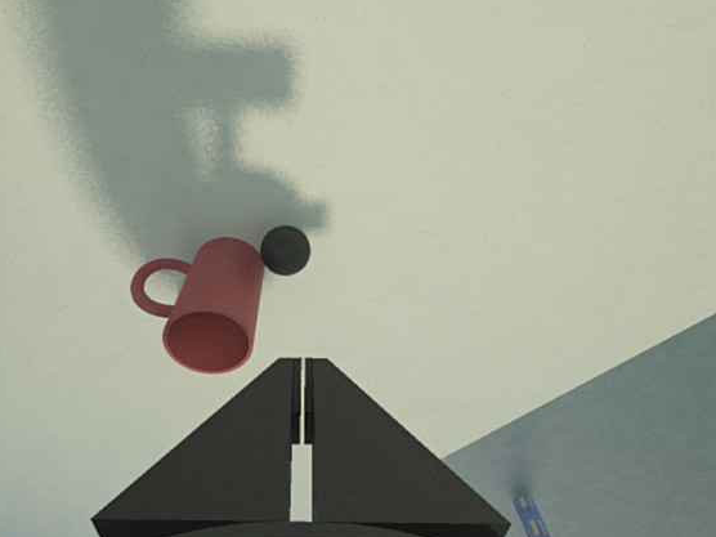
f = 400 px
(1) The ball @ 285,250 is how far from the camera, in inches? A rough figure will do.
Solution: 12 in.
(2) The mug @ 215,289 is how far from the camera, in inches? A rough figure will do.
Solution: 11 in.
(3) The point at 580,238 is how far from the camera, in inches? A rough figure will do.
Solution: 14 in.
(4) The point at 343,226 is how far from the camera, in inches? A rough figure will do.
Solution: 14 in.
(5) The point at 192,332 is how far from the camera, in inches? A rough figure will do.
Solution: 13 in.
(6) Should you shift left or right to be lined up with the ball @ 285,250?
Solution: Left.
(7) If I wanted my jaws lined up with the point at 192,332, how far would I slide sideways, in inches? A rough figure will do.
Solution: Left 4 in.
